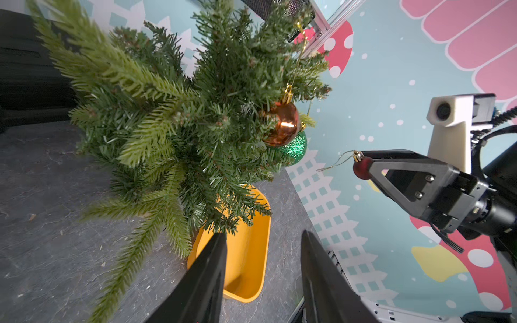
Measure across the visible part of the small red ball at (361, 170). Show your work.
Physical size: about 2.4 cm
Edge pixels: (361, 178), (363, 158)
Size in pixels = sqrt((363 - 361)^2 + (178 - 158)^2) = 20 px
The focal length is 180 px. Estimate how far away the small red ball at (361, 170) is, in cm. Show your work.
Depth = focal length * physical size / size in pixels = 180 * 2.4 / 20 = 21.6 cm
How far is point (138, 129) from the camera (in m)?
0.13
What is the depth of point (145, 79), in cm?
13.4
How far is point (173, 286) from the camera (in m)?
0.32
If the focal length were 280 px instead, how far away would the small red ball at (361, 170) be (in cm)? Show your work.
Depth = focal length * physical size / size in pixels = 280 * 2.4 / 20 = 33.6 cm
